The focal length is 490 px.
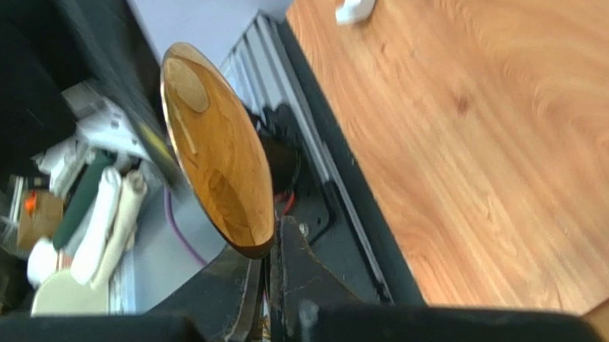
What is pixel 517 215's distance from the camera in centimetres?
36.6

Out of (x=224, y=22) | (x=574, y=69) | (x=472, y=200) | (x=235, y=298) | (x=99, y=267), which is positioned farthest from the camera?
(x=99, y=267)

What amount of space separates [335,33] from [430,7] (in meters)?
0.140

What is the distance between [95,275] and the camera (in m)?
0.920

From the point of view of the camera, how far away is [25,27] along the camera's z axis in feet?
0.565

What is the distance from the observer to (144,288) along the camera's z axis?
0.818 m

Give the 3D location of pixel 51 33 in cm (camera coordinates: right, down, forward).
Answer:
(-9.5, -5.2, 17.8)

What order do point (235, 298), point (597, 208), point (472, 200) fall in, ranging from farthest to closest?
1. point (472, 200)
2. point (597, 208)
3. point (235, 298)

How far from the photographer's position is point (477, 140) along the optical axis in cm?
40.8

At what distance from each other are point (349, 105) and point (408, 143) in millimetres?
102

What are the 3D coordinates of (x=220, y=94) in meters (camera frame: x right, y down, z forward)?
(-0.020, -0.018, 0.114)

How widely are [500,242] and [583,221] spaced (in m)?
0.058

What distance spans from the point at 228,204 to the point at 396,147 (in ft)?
1.255

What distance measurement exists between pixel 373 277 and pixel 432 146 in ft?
0.423

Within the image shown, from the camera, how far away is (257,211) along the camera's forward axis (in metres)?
0.111

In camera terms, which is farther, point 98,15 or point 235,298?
point 98,15

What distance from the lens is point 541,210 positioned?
0.353 meters

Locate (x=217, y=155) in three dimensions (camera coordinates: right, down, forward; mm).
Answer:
(-19, -3, 107)

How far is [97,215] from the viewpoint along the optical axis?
0.865 meters

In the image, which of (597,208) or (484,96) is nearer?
(597,208)

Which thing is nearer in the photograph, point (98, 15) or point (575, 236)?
point (98, 15)

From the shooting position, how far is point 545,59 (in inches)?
15.02

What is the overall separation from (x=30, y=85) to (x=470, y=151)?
332mm
